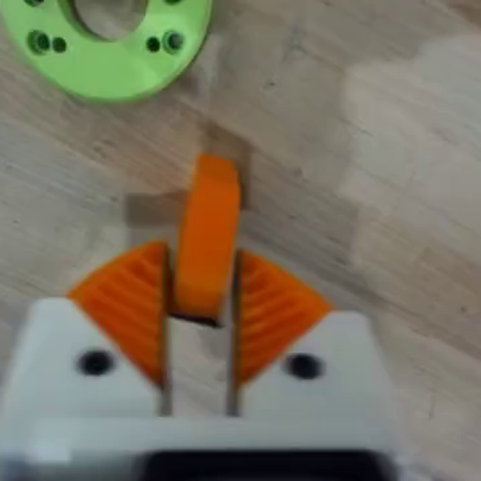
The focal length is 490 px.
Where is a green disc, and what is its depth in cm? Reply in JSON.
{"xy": [110, 71], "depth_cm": 21.3}
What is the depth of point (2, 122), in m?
0.242
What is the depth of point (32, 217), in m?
0.259
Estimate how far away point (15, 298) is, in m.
0.278
